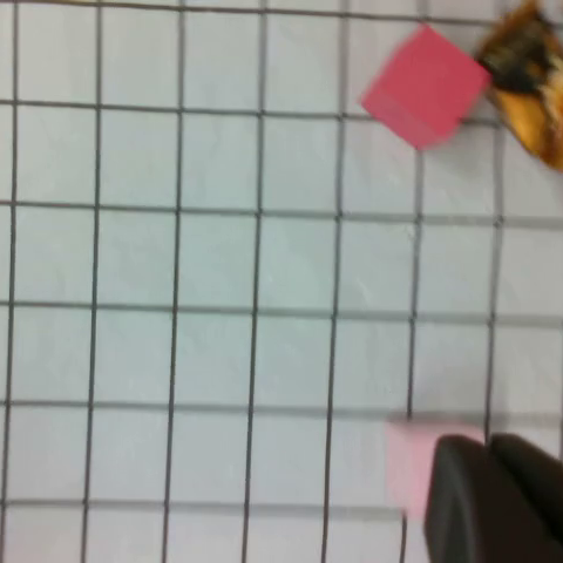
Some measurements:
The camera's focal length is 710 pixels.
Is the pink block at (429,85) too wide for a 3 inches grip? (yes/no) no
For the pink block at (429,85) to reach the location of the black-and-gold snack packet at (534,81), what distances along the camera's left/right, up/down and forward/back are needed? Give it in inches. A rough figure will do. right by 2, then up by 0, then forward by 1
